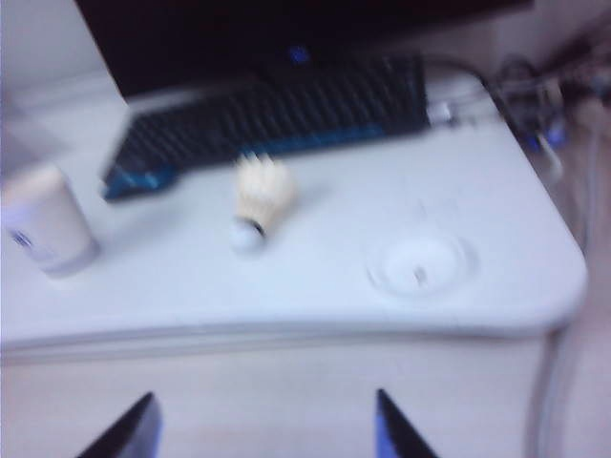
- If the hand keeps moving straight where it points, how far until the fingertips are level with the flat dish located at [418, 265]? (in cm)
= 19.7
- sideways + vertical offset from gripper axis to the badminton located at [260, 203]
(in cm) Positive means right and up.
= (-4.4, -10.7)
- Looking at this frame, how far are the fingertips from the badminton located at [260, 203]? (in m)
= 0.309
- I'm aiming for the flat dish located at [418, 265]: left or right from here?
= right
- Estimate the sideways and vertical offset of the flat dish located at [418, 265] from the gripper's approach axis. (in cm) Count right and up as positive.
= (8.4, -10.9)
